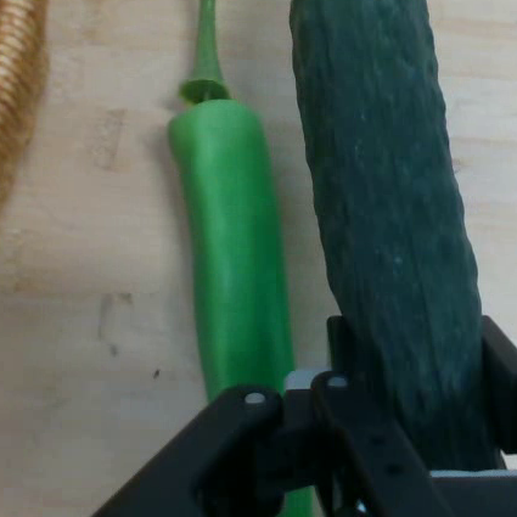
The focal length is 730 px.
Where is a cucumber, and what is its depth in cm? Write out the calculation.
Position in the image: (388, 206)
Edge pixels: (322, 238), (463, 212)
Apparent size = sqrt((463 - 322)**2 + (238 - 212)**2) = 143 px
Real size ~ 3.3 cm
Distance from the camera = focal length * real size / apparent size = 730 * 3.3 / 143 = 16.8 cm
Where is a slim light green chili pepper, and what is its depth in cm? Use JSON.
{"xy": [215, 139], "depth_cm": 22.8}
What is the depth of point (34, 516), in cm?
22.6
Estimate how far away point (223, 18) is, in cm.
26.7
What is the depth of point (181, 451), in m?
0.125
